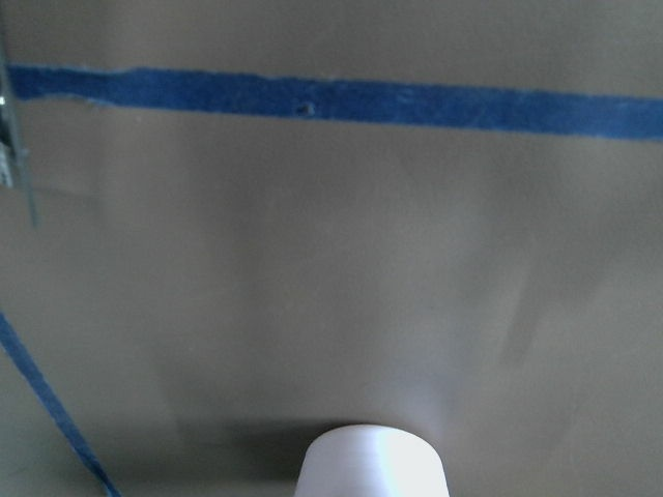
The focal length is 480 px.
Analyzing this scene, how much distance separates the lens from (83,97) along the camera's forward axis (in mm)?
110

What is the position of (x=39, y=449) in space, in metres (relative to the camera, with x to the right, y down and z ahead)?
(-0.147, 0.102, 0.239)

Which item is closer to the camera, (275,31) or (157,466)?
(275,31)

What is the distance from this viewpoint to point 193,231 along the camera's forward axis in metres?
0.134

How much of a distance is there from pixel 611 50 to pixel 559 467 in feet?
0.578

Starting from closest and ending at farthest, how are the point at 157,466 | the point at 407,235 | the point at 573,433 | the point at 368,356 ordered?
the point at 407,235, the point at 368,356, the point at 573,433, the point at 157,466

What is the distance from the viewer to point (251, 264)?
0.140m

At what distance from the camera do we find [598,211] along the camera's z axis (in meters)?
0.118

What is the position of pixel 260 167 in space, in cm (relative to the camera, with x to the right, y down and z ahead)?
(-1.8, -2.0, 11.8)

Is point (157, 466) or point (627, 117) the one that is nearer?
point (627, 117)

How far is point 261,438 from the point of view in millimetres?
210

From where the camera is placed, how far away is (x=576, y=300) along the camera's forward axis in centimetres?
13.8

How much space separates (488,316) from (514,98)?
69 mm

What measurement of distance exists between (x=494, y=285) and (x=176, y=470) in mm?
191

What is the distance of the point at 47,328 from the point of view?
171mm

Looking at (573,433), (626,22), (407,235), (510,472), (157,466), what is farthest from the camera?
(157,466)

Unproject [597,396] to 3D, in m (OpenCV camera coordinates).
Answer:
(0.092, 0.052, 0.167)

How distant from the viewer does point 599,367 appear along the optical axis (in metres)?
0.157

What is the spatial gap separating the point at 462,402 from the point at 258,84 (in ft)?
0.440

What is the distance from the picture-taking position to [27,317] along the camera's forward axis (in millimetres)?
168

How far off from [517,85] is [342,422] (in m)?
0.146

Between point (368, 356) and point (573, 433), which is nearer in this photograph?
point (368, 356)

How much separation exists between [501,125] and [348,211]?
0.042 meters
